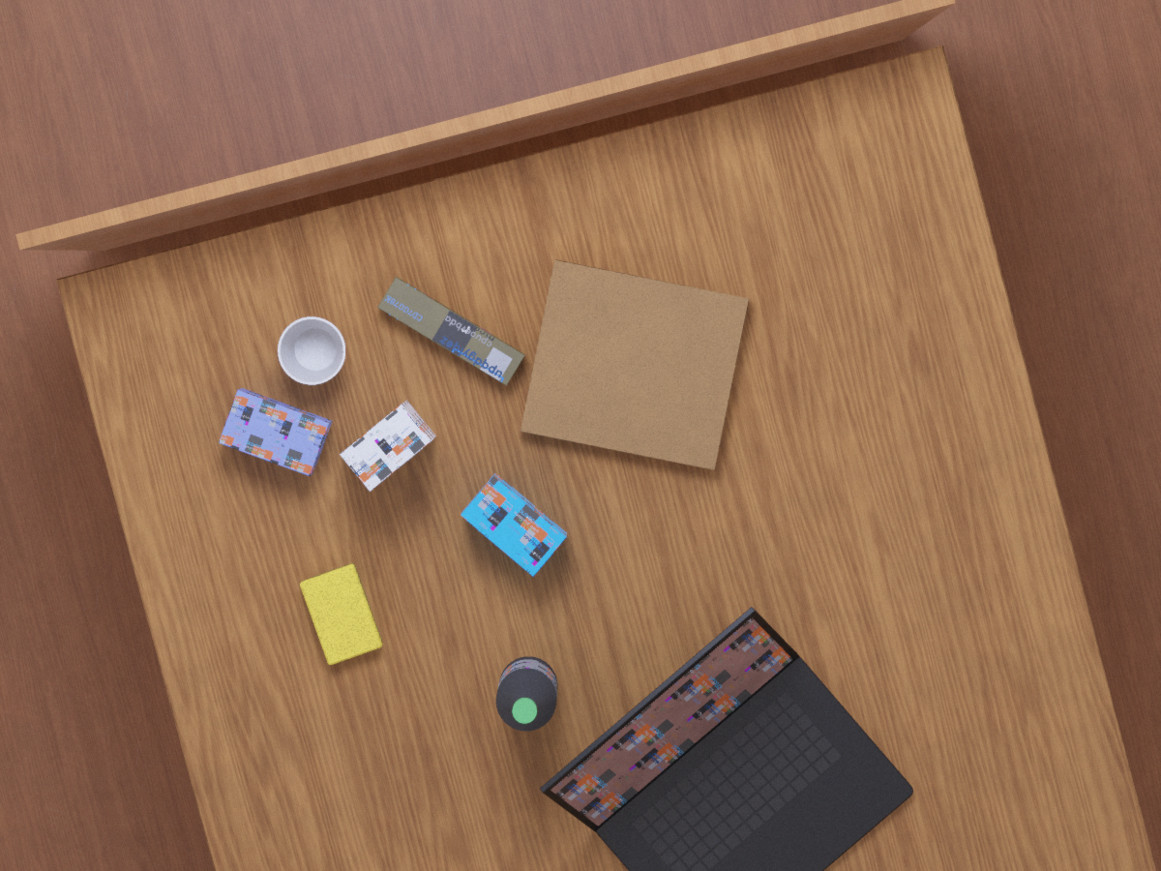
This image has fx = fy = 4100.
depth of the bottle seen at <526, 694>
In feet, please.
16.6 feet
What's the distance from my viewpoint to the spot at pixel <842, 770> in feet?
17.4 feet
Estimate how far from the lens the laptop seen at <733, 766> is. In feet, please.
17.4 feet
What depth does the camera see the box seen at <635, 365> at in feet?
17.3 feet
What is the distance between the spot at pixel <767, 800> and the box seen at <635, 365>, measured point to point in feet?
1.9 feet
Is the spot at pixel <482, 183> less than 41 feet away from where the picture was taken? True or false?
true
What is the depth value of the spot at pixel <767, 800> in feet?
17.4 feet
